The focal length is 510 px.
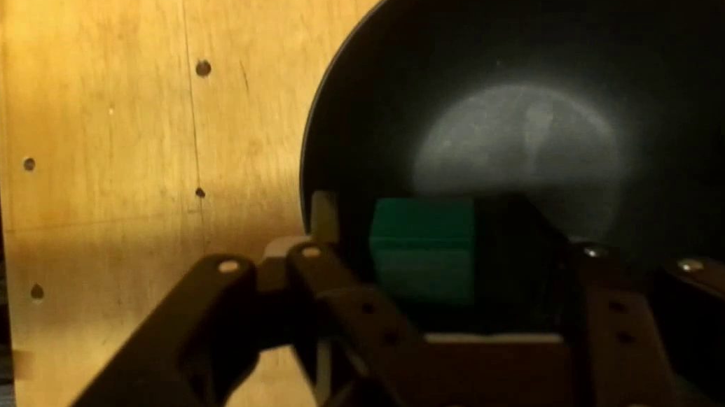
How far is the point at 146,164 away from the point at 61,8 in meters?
0.122

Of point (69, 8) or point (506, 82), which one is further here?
point (69, 8)

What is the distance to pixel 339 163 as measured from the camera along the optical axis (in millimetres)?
234

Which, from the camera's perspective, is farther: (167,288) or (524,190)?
(167,288)

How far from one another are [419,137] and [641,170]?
105 mm

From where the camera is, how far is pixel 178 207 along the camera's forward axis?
30.4 cm

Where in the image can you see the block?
(423,250)

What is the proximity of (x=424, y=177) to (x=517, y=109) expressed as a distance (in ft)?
0.188

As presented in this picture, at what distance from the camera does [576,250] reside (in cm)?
13.0

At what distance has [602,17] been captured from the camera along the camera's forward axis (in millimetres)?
230

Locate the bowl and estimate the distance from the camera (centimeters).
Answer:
(511, 29), 24.4 centimeters

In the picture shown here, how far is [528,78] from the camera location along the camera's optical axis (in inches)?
10.32

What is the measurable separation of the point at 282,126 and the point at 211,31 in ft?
0.242

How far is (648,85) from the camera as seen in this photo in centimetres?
23.9

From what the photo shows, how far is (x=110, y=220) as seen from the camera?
1.029ft

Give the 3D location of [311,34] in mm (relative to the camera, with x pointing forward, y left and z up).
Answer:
(288, 29, 96)

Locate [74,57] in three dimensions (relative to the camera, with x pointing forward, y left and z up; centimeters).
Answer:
(32.0, 18.6, 9.4)

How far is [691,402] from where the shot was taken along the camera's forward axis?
8.1 cm

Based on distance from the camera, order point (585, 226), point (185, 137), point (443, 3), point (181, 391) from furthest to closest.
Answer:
1. point (185, 137)
2. point (585, 226)
3. point (443, 3)
4. point (181, 391)
